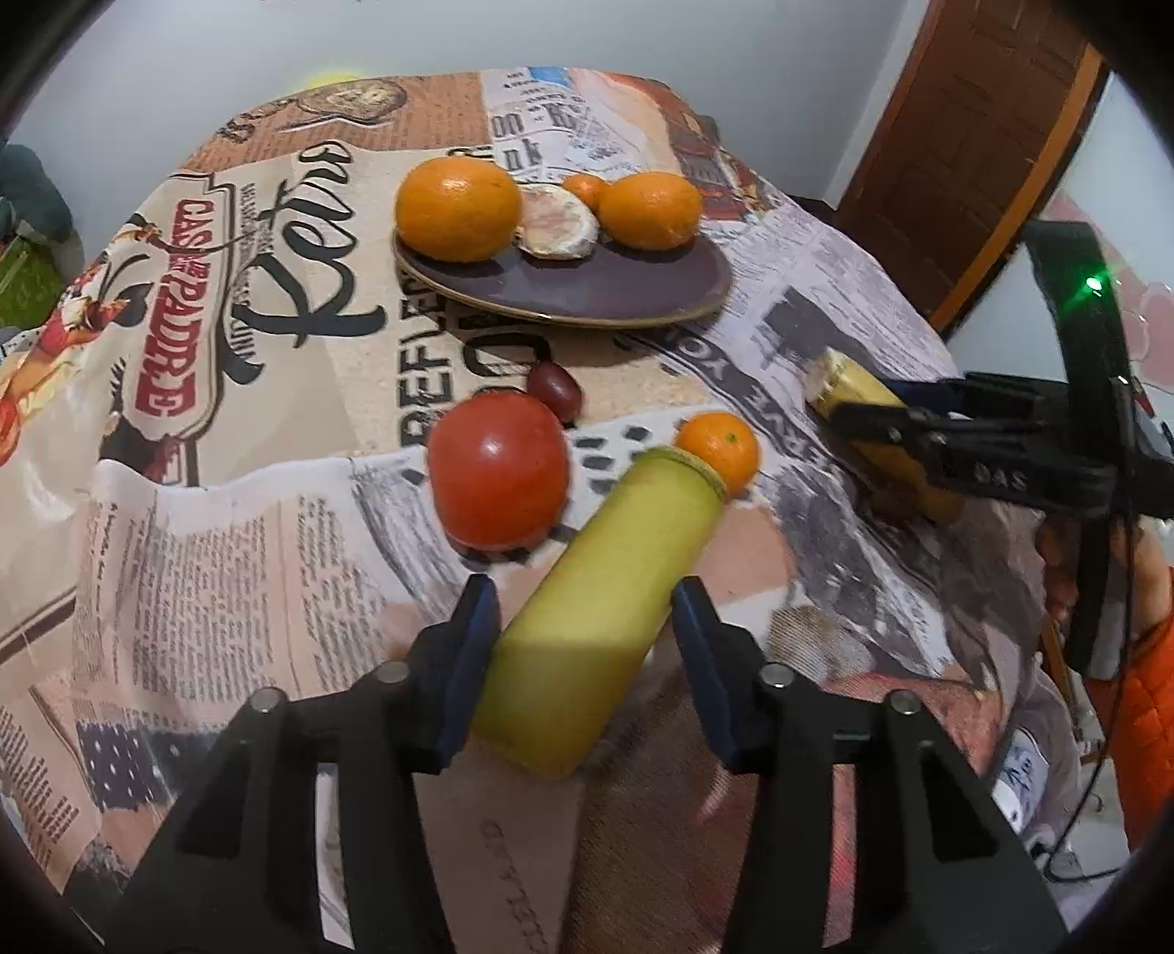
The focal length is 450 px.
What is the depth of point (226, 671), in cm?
10.3
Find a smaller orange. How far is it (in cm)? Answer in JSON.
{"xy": [719, 439], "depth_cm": 15.5}
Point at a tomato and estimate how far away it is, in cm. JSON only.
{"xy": [499, 465], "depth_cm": 12.3}
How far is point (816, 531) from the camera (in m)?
0.171
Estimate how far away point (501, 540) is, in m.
0.130
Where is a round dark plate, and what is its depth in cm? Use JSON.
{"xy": [621, 286], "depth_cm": 22.9}
